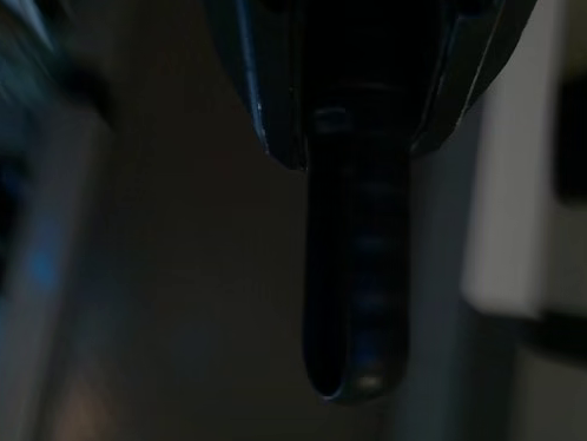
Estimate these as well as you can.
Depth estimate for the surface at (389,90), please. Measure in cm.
It's roughly 8 cm from the lens.
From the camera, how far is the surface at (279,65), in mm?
About 69 mm from the camera.
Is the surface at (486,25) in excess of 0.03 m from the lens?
Yes
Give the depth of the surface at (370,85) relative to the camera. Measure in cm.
Roughly 7 cm from the viewpoint.
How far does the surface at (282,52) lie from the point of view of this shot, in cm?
The depth is 7 cm.
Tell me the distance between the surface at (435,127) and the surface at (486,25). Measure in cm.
Just about 2 cm.
